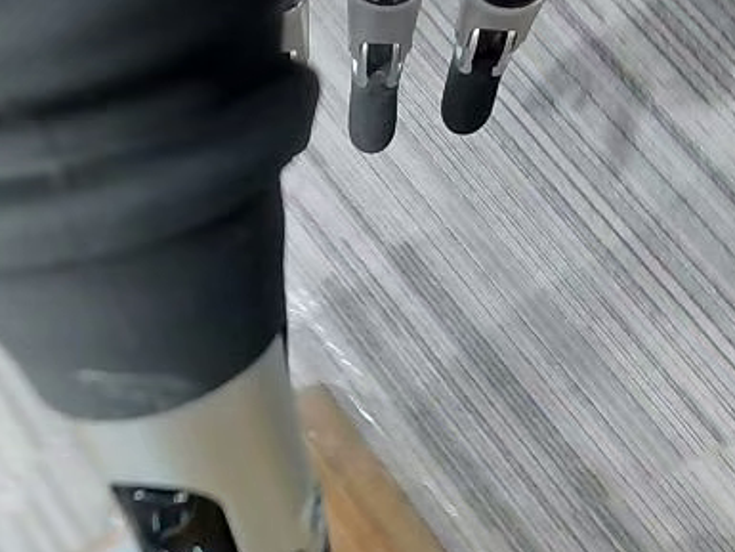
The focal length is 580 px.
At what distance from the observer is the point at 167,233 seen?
0.063 meters

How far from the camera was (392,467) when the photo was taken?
0.622m

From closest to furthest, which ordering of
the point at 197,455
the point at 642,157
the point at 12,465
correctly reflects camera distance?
1. the point at 197,455
2. the point at 642,157
3. the point at 12,465

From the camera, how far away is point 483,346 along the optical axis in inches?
21.94

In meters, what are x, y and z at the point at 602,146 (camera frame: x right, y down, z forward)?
(0.195, -0.108, 0.483)

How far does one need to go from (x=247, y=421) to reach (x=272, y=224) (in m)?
0.029

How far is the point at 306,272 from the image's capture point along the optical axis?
24.42 inches

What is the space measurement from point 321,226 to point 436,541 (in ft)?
1.134

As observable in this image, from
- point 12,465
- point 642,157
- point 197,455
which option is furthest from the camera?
point 12,465

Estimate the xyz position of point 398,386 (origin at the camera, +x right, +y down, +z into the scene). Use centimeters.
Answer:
(3.1, 11.3, 60.2)

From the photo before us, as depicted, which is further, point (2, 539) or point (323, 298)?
point (2, 539)

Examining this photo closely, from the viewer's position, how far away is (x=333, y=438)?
0.639 m

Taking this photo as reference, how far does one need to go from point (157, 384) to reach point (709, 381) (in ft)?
1.710

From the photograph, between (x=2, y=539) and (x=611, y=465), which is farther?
(x=2, y=539)

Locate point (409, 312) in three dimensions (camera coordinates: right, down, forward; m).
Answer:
(0.042, 0.036, 0.580)

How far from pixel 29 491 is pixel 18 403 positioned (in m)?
0.173

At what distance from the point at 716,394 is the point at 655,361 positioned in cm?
4.9

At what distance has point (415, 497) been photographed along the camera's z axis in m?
0.617

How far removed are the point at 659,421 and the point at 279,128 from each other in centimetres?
53.5

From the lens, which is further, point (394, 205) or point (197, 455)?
point (394, 205)

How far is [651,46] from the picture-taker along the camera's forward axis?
45.6cm

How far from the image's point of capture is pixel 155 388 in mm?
74

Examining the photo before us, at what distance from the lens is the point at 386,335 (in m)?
0.595
